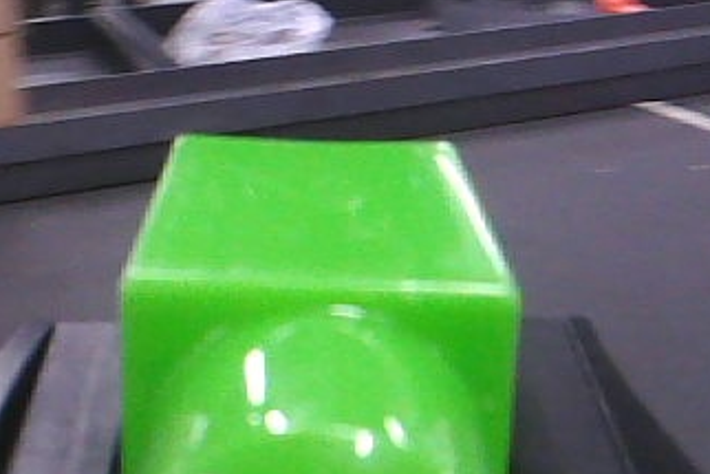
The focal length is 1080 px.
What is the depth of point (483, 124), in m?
1.248
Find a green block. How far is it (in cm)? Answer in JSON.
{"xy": [320, 294], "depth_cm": 9.2}
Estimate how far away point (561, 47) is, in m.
1.368
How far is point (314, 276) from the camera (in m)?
0.093
